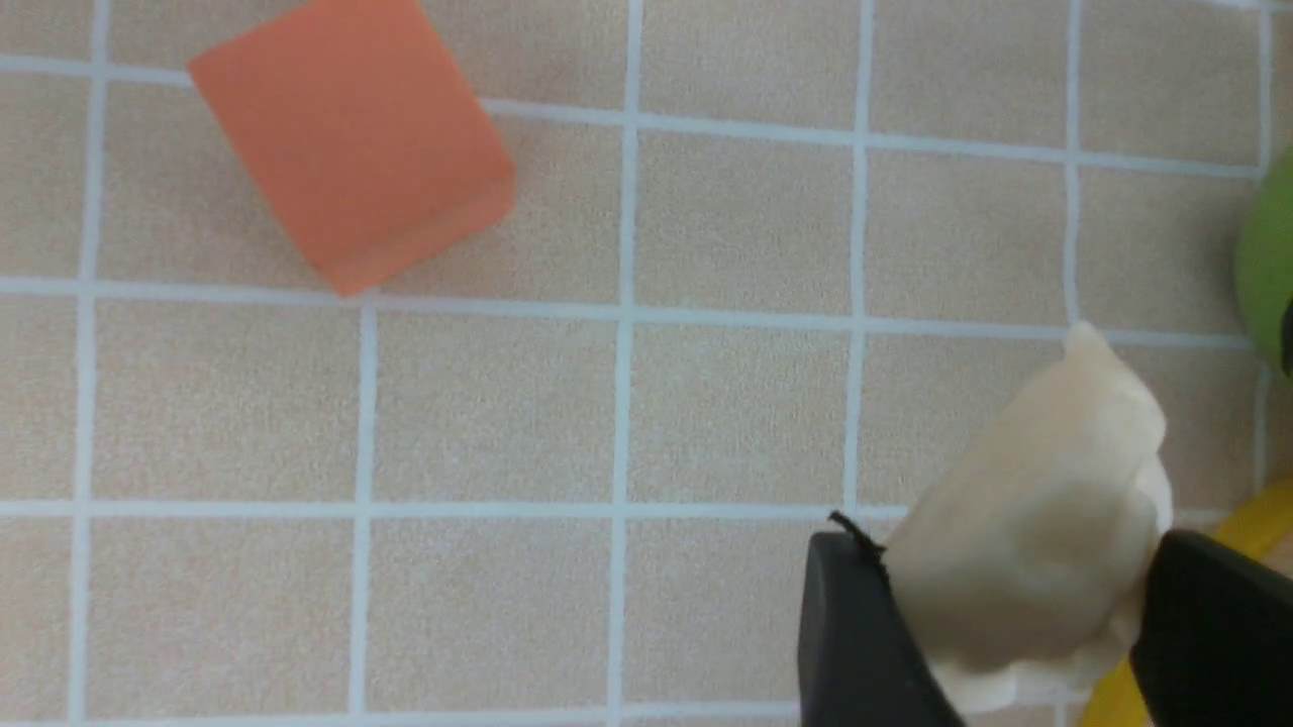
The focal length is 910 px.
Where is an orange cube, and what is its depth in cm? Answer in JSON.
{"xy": [352, 119], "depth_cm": 14.6}
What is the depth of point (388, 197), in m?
0.147
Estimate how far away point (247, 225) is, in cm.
17.8
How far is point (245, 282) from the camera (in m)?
0.178
